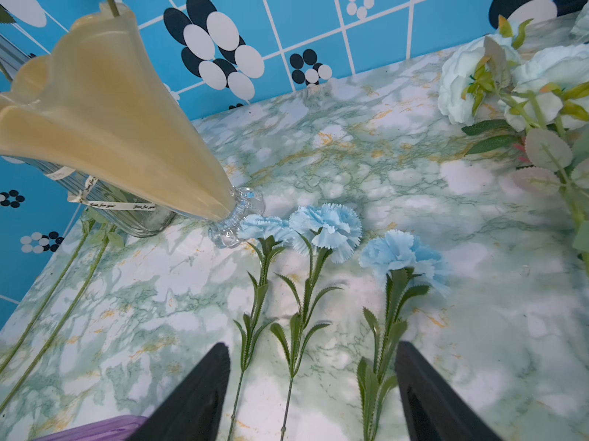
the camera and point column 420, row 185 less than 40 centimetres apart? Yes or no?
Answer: Yes.
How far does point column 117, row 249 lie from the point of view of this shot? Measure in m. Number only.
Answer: 0.450
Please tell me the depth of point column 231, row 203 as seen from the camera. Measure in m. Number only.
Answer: 0.320
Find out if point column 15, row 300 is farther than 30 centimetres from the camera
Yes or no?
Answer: Yes.
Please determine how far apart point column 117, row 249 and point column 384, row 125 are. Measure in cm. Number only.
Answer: 47.9
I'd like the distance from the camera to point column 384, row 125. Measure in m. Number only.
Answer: 0.320
